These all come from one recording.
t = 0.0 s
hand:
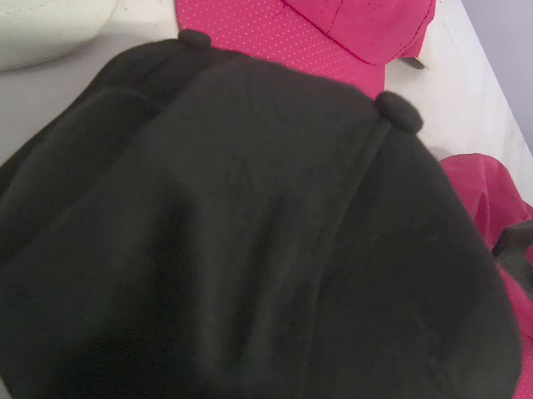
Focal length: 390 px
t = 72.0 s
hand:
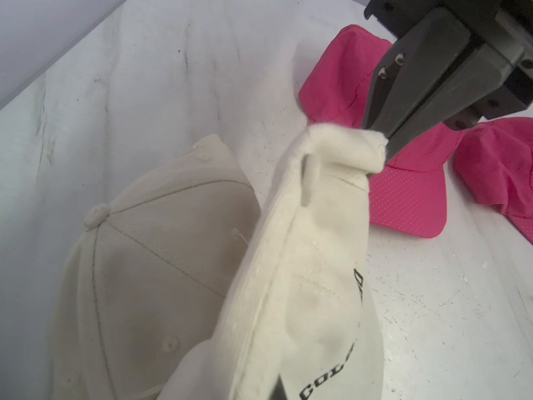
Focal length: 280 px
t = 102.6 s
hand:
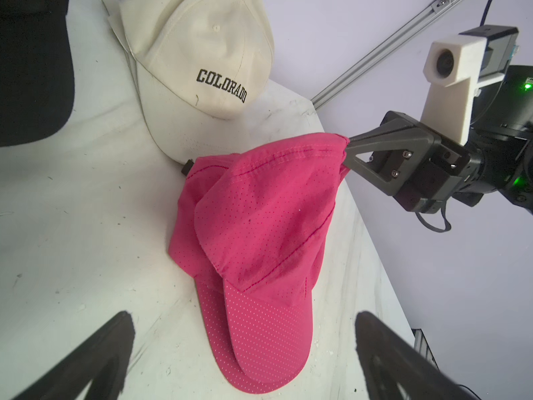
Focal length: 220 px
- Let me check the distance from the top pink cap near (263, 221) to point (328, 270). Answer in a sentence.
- The estimated distance from point (328, 270) to the top pink cap near (263, 221) is 296 millimetres.
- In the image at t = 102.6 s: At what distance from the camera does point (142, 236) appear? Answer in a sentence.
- The distance between the lens and point (142, 236) is 201 millimetres.
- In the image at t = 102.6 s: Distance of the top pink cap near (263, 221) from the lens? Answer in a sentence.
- The camera sees the top pink cap near (263, 221) at a depth of 183 millimetres.
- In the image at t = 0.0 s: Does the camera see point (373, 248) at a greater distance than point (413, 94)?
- no
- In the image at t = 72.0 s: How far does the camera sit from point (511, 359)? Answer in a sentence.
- The camera's distance to point (511, 359) comes out to 274 millimetres.
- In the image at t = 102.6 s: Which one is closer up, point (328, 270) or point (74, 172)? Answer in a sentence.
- Out of point (328, 270) and point (74, 172), closest to the camera is point (74, 172).
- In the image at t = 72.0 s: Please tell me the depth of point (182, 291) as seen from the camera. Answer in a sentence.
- Point (182, 291) sits 139 millimetres from the camera.
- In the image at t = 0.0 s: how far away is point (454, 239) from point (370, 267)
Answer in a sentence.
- Taking depth into account, point (370, 267) and point (454, 239) are 23 millimetres apart.
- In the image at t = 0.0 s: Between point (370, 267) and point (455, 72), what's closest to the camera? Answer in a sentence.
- Looking at point (370, 267) and point (455, 72), what sits nearer the lens is point (370, 267).
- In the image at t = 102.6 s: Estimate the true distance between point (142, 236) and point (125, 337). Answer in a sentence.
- Point (142, 236) and point (125, 337) sit about 132 millimetres from each other.
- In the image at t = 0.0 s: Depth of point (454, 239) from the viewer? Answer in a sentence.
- Point (454, 239) appears at a camera distance of 99 millimetres.
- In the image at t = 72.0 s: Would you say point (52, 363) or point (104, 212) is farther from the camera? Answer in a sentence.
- Between point (52, 363) and point (104, 212), the greater distance from the camera belongs to point (52, 363).
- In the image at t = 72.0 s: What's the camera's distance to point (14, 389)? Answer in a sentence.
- From where the picture was taken, point (14, 389) is about 178 millimetres away.
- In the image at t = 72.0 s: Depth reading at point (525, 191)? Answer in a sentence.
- Relative to the camera, point (525, 191) sits at a depth of 354 millimetres.
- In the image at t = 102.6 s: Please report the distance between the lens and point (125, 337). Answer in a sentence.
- The camera sees point (125, 337) at a depth of 85 millimetres.
